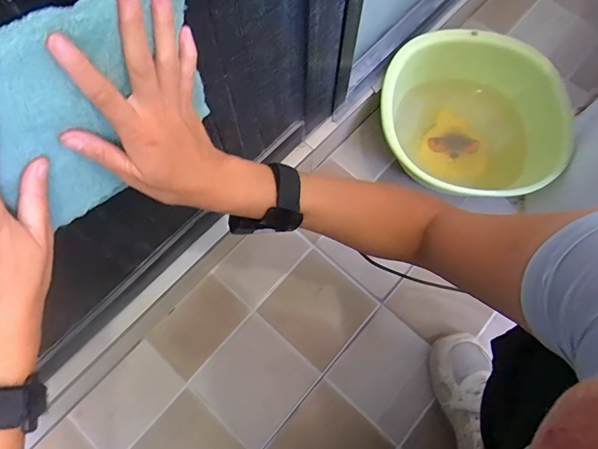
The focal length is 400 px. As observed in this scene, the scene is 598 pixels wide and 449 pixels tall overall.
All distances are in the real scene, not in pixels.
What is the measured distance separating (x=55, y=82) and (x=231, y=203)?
0.15 m

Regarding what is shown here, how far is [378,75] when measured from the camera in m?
0.68

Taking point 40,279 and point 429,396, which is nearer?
point 40,279

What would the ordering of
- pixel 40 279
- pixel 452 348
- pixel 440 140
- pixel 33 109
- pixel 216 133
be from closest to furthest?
1. pixel 33 109
2. pixel 40 279
3. pixel 216 133
4. pixel 452 348
5. pixel 440 140

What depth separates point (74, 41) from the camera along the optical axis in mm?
241

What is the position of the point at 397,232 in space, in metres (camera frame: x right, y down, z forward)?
(0.091, 0.008, 0.375)

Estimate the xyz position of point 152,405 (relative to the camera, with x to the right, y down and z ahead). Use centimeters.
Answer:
(-22.1, 27.3, 61.0)

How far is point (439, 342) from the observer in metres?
0.62

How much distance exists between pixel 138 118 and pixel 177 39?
6.8 cm

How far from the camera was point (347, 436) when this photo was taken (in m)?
0.60

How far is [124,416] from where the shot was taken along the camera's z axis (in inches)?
23.82

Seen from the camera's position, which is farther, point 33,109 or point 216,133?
point 216,133

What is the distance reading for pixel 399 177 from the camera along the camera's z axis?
0.71m

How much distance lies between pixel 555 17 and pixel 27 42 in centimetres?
99.7

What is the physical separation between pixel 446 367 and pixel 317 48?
46.5cm

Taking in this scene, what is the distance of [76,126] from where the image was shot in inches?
11.14

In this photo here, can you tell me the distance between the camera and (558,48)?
3.163ft

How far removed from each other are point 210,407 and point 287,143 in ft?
1.35

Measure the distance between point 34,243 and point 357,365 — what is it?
0.49m

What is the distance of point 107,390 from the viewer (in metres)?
0.61

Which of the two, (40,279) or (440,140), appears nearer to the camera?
(40,279)

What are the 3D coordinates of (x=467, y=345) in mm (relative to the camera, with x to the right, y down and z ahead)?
(245, 176, 588)

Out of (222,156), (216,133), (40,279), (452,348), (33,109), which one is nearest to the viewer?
(33,109)
